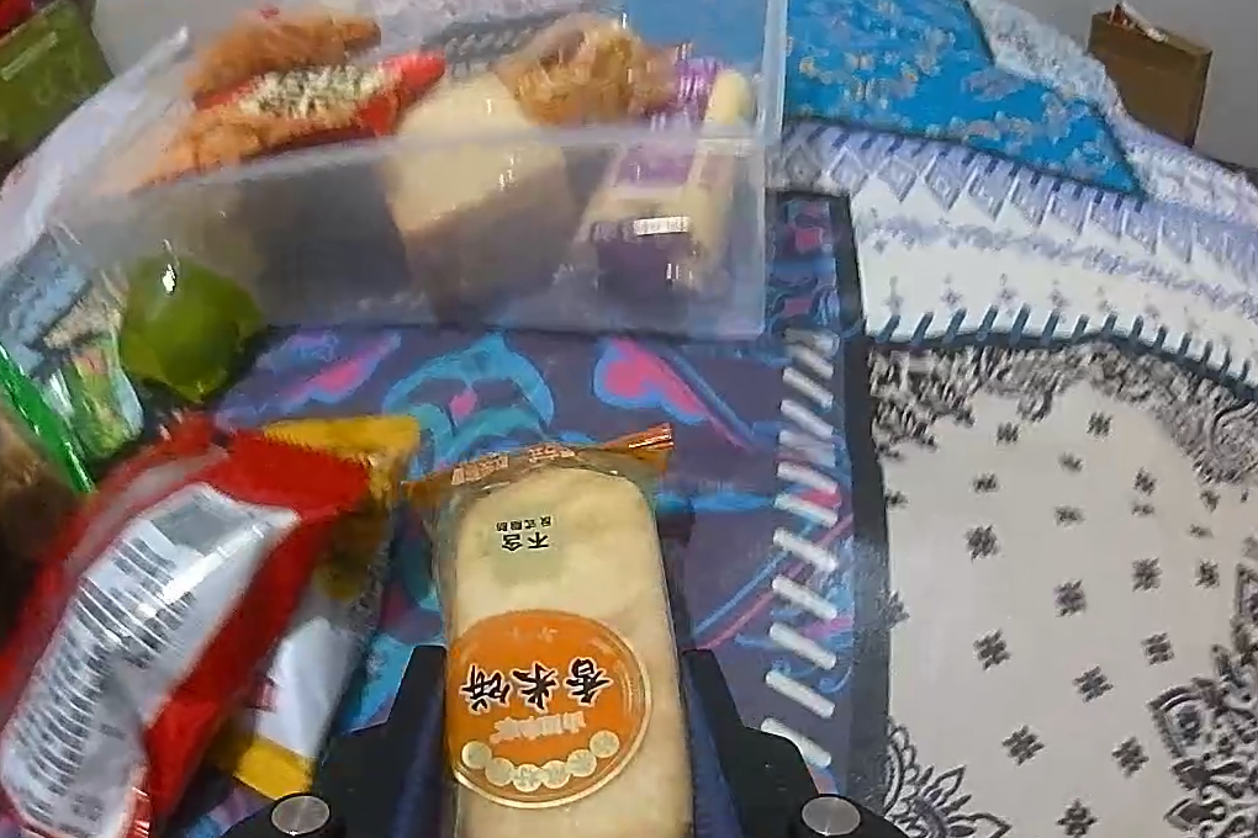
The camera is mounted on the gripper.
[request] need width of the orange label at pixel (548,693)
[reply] 2.8 centimetres.
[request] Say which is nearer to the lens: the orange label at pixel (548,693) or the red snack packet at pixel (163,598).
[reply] The orange label.
